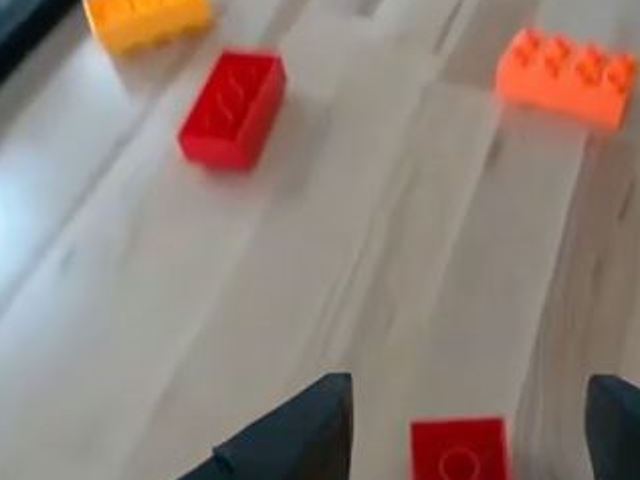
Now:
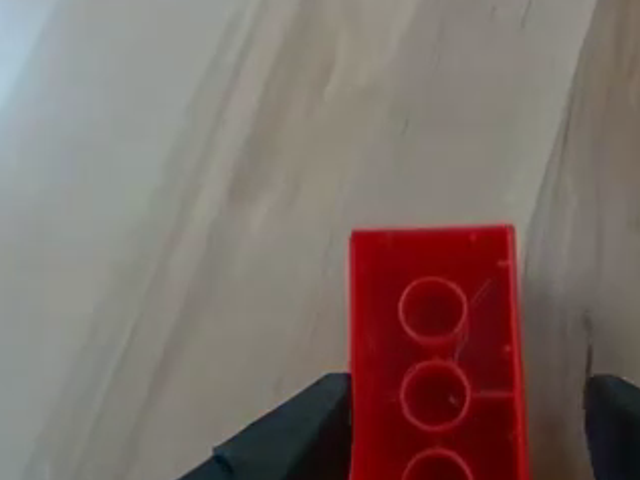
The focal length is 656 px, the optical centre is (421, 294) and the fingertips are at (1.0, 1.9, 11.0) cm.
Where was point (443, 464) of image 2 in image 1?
out of view
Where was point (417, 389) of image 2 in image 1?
out of view
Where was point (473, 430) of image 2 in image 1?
out of view
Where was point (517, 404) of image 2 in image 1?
out of view
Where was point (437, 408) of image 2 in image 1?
out of view
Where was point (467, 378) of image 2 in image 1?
out of view
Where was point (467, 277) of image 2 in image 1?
[477, 448]
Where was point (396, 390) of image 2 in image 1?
out of view
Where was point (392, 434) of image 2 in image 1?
out of view
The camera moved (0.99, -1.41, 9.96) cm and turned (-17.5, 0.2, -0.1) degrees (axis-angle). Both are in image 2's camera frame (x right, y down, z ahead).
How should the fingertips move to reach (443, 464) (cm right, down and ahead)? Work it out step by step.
In image 1: out of view, so can't triangulate
Depth ≈ 11.8 cm
Right of the camera = (x - centre x) * depth / focal length = (443 - 421) * 11.8 / 656 = 0.4 cm
Down from the camera = (y - centre y) * depth / focal length = (464 - 294) * 11.8 / 656 = 3.1 cm
Offset = (right, down, depth) - fingertips = (0.4, 3.1, 11.8) - (1.0, 1.9, 11.0) = (-0.6, 1.2, 0.8) cm
If I closed now, would that point be between the fingertips? maybe
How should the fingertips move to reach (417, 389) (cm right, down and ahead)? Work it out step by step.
In image 1: out of view, so can't triangulate
Depth ≈ 12.1 cm
Right of the camera = (x - centre x) * depth / focal length = (417 - 421) * 12.1 / 656 = -0.1 cm
Down from the camera = (y - centre y) * depth / focal length = (389 - 294) * 12.1 / 656 = 1.8 cm
Offset = (right, down, depth) - fingertips = (-0.1, 1.8, 12.1) - (1.0, 1.9, 11.0) = (-1.1, -0.1, 1.1) cm
If I closed now, would that point be between the fingertips? maybe
